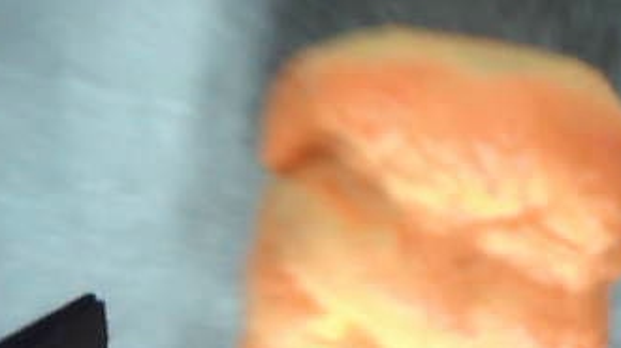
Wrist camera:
how much to move the arm left or right and up or down so it lines up with the golden-orange bread at (435, 290)
In cm, please. Digits only. Count right and up as positive. Answer: +0.2, +0.6
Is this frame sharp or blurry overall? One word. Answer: Blurry
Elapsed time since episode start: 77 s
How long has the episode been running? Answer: The episode has been running for 77 seconds.
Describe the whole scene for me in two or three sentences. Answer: A golden-orange, bread-like item fills much of the right side, seen close up and out of focus. Behind it is a pale blue-grey area on the left and a darker grey area along the top. A dark angular piece, probably a gripper tip, pokes in at the bottom left.
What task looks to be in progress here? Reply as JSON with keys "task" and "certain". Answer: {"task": "possibly approaching a bread-like item to pick it up", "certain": false}
What depth would a depth sensor at the camera report for the golden-orange bread at (435, 290)? In cm, please. Digits only. Answer: 12.0
